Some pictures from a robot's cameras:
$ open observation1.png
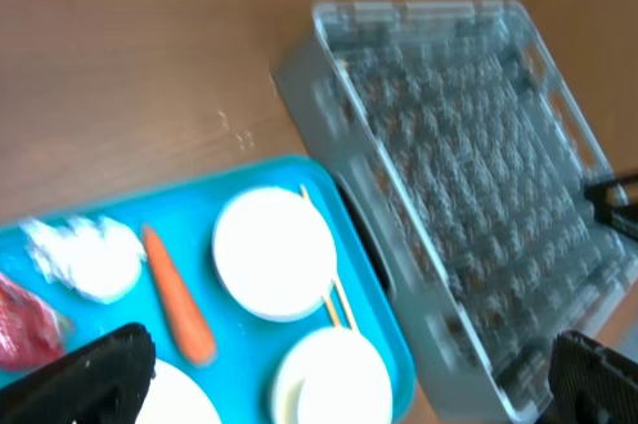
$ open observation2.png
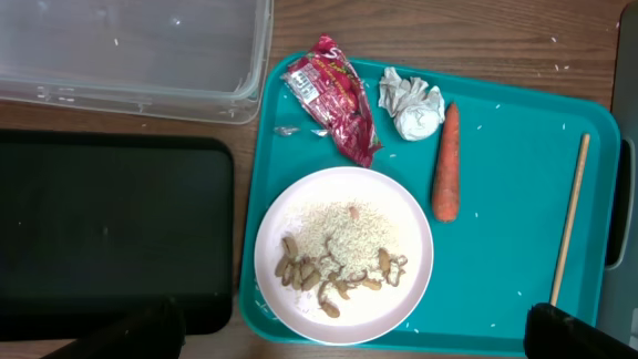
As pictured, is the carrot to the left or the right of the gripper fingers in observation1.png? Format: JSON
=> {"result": "left"}
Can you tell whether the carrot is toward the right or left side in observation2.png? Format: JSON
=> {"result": "right"}
